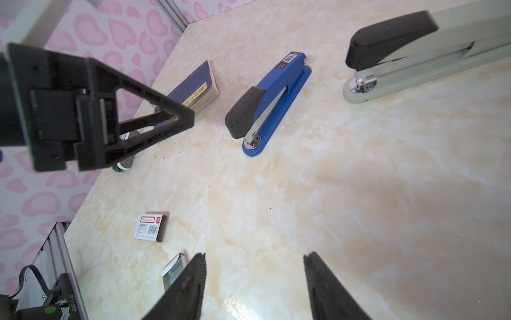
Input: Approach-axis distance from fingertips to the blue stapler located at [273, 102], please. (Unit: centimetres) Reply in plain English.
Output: The gripper's remaining advance to be level with the blue stapler located at [273, 102] is 20.2 centimetres.
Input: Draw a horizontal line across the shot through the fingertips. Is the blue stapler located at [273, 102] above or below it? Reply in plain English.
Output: The blue stapler located at [273, 102] appears above the fingertips in the shot.
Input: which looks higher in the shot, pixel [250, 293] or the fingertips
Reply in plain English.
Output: In the shot, the fingertips appear higher than pixel [250, 293].
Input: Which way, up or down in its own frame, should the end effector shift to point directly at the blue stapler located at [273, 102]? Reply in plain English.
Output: In gripper coordinates, pointing straight at the blue stapler located at [273, 102] requires the gripper to move up.
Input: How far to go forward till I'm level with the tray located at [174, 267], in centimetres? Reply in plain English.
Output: Counting only the direction the gripper points, the tray located at [174, 267] is ahead of the jaw tips by 10.0 centimetres.
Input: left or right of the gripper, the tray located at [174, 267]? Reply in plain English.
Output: The tray located at [174, 267] is positioned to the gripper's left.
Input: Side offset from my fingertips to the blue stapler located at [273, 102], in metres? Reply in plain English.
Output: Taken left-right from the claw, the blue stapler located at [273, 102] is located 0.032 metres to the right.
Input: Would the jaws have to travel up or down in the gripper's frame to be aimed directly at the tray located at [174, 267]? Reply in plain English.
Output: For pointing at the tray located at [174, 267], the required vertical shift in the gripper's own frame is down.
